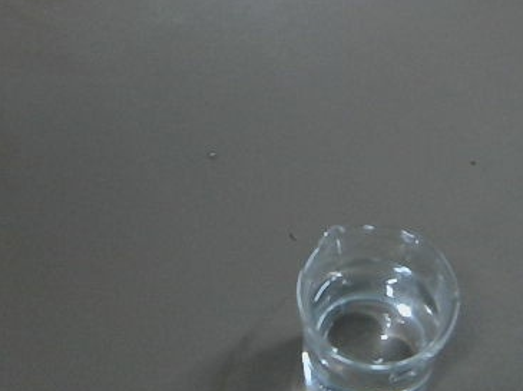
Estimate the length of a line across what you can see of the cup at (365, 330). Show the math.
Actual size ≈ 4.6 cm
Edge pixels: (303, 330), (452, 330)
Apparent size = 452 − 303 = 149 px
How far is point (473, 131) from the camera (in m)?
0.334
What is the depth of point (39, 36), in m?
0.378
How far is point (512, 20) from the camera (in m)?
0.398
